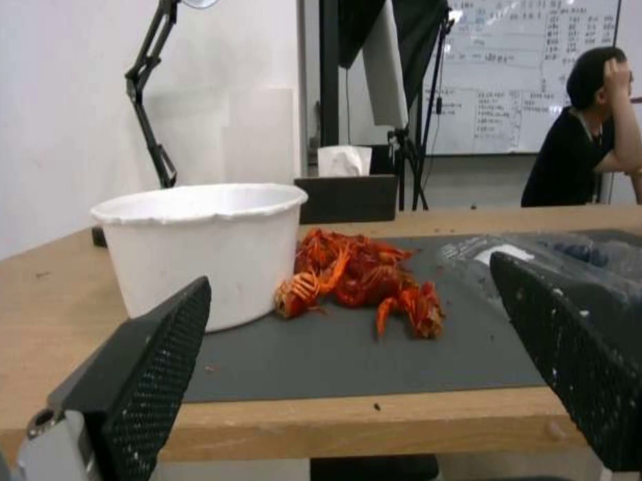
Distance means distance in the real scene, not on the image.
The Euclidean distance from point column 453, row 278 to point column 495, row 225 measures 32.7cm.
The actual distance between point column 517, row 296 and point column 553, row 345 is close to 1.8cm.
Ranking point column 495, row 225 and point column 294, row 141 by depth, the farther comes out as point column 294, row 141.
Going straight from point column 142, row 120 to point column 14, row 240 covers 45.7cm.
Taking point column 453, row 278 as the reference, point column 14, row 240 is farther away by 41.3cm.
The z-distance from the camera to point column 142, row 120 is 74.6cm.
